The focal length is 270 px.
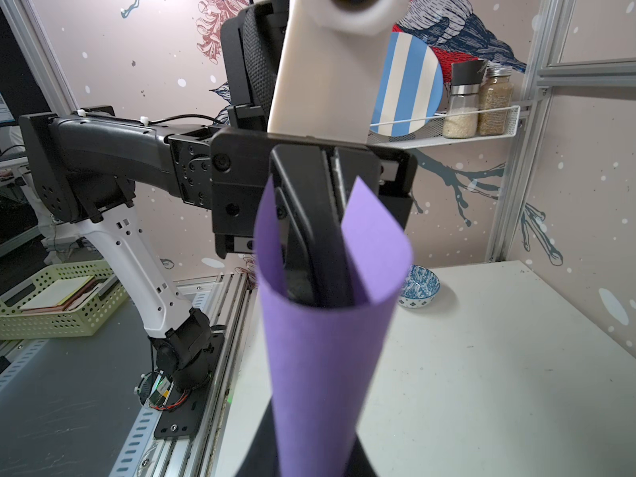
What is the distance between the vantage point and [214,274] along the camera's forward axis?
80.2 centimetres

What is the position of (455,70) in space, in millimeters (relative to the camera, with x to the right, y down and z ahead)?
(264, -303, 529)

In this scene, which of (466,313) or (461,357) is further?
(466,313)

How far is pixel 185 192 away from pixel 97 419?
487 millimetres

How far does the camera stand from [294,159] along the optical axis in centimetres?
10.3

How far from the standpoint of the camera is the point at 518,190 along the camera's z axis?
70.6 cm

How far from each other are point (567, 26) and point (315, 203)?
0.766 metres

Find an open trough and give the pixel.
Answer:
(324, 350)

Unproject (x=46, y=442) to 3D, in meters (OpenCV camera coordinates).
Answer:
(-0.458, 0.320, 0.429)

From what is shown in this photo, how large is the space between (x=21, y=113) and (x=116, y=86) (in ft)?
0.912

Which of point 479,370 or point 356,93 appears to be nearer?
point 356,93

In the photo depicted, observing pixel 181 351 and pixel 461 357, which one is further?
pixel 461 357

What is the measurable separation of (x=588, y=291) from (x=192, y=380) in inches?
31.39

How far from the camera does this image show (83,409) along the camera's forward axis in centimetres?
47.2

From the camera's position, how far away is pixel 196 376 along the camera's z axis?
476 mm

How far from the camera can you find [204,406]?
46.3 centimetres

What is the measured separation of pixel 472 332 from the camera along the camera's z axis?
558mm

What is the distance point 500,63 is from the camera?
1.963 ft
